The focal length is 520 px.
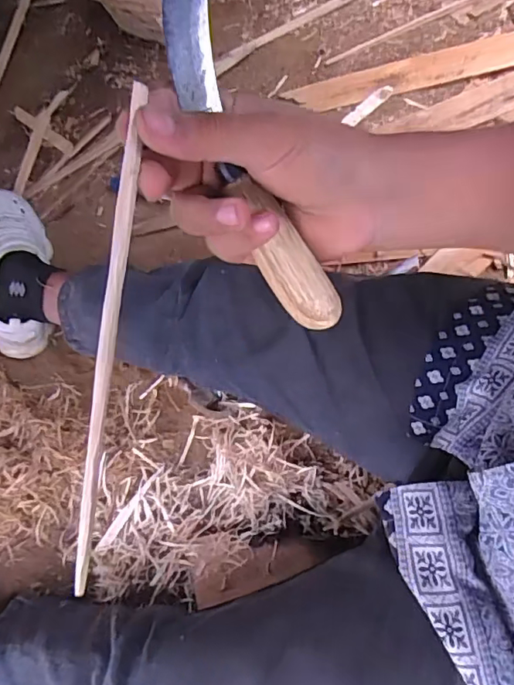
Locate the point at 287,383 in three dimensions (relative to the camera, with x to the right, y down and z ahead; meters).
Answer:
(0.032, 0.042, 0.534)

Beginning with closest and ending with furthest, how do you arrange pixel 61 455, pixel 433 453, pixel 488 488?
pixel 488 488 < pixel 433 453 < pixel 61 455

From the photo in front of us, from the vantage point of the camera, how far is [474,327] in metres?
0.45

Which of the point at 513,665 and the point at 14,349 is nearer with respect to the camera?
the point at 513,665

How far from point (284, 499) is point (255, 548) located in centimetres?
6.8

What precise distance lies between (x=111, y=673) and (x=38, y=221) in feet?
2.37

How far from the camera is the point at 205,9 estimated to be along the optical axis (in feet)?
0.84

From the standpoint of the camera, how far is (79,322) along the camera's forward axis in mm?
741

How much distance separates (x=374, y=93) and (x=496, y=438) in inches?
25.78

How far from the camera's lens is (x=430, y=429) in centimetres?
44.9

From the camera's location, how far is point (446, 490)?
1.229 ft

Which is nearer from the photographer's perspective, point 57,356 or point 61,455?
point 61,455

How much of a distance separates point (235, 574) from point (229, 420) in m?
0.19

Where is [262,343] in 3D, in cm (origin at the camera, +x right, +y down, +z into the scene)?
(0.5, 0.1, 52.4)

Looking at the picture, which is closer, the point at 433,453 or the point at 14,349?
the point at 433,453

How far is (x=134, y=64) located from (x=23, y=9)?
1.533ft

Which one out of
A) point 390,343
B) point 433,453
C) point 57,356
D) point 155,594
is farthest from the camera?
point 57,356

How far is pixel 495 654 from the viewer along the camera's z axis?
34.5 centimetres

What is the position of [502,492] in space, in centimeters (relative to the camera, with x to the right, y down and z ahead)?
(14.6, 8.9, 31.3)

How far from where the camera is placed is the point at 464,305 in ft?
1.54

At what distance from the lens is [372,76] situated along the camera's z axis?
0.84m

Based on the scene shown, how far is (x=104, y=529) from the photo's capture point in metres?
0.75

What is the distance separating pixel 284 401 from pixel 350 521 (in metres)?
0.17
